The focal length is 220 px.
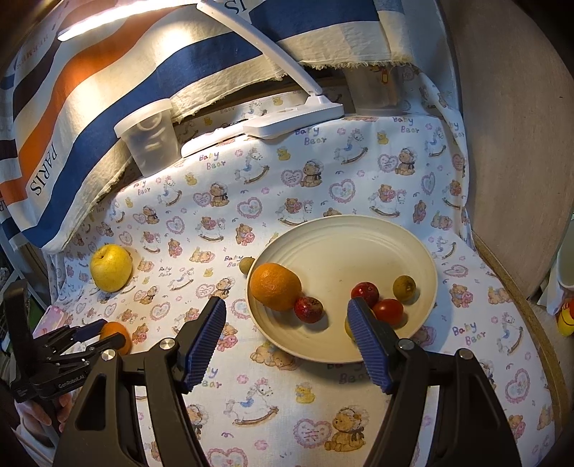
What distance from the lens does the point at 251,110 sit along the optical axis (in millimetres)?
325

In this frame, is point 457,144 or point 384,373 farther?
point 457,144

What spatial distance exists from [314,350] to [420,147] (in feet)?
0.914

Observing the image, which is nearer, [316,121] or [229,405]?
[229,405]

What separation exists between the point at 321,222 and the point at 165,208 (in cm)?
23.9

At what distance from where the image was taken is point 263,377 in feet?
0.543

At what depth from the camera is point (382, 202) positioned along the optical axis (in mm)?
275

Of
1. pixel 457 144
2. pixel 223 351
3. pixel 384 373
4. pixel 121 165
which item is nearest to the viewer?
pixel 384 373

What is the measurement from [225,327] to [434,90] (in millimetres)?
406

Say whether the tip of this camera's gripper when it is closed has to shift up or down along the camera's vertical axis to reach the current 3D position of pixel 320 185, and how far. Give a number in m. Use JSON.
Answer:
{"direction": "up", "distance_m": 0.114}

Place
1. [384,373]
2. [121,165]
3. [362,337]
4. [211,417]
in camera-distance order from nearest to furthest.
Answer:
[384,373]
[362,337]
[211,417]
[121,165]

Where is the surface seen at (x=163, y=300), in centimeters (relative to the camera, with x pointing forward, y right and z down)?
(27.1, -17.8, 8.2)

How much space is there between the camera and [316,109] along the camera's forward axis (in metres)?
0.244

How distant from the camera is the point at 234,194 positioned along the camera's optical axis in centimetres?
29.8

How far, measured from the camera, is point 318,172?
10.92 inches

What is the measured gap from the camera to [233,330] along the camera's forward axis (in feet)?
0.698

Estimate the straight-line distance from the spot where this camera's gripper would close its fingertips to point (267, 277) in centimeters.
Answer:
6.9

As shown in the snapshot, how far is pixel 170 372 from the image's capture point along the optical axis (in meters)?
0.057

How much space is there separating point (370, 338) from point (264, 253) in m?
0.194

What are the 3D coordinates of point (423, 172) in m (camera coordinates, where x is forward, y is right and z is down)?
(0.250, 0.186, -0.096)

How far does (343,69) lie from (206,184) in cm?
25.6

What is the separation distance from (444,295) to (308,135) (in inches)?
9.66

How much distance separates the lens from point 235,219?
1.053ft

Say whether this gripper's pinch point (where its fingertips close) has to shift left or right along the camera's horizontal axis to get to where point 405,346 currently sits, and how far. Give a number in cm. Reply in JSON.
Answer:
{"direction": "right", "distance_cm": 4.6}

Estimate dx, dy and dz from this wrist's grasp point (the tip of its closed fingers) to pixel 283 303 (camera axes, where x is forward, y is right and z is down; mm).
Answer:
(64, -5, 18)

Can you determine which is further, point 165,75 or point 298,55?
point 165,75

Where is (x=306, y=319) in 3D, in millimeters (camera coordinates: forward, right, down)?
(187, 17, 68)
